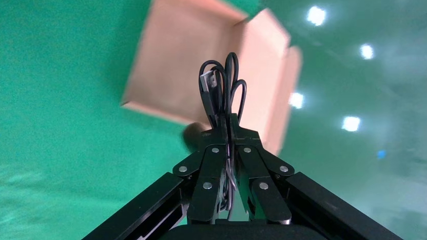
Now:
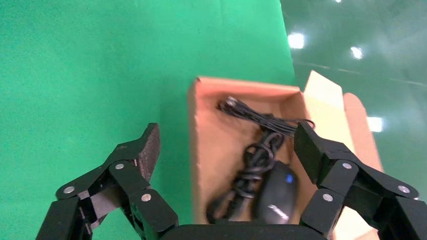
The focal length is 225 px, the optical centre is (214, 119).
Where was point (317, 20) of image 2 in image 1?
out of view
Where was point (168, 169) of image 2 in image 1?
[123, 31]
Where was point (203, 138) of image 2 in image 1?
[158, 22]
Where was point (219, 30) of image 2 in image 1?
out of view
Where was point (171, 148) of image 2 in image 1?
[130, 18]
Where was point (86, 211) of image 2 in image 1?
on the gripper
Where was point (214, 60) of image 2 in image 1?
out of view
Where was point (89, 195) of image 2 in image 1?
on the gripper
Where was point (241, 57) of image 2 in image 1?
out of view
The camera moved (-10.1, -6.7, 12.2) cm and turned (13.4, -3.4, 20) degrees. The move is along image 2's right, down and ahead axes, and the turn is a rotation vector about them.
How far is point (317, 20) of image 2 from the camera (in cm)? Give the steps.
Match in image 1: out of view, so can't triangulate
Estimated depth ≈ 149.0 cm
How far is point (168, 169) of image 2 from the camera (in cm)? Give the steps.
Match in image 1: (123, 31)
Lens distortion: small
Corrected for the turn = (123, 31) rotated by (-13.4, 3.4, -20) degrees = (128, 119)
Disparity in y = 119 − 169 = -50 px
Pixels from centre = 119 − 119 = 0 px
Depth = (focal length × move down − pixels from centre × move ahead) / disparity = (225 × (-6.7) − 0 × 12.2) / (-50) = (-1507.5 − 0) / (-50) = -1507.5 / (-50) = 30.1 cm
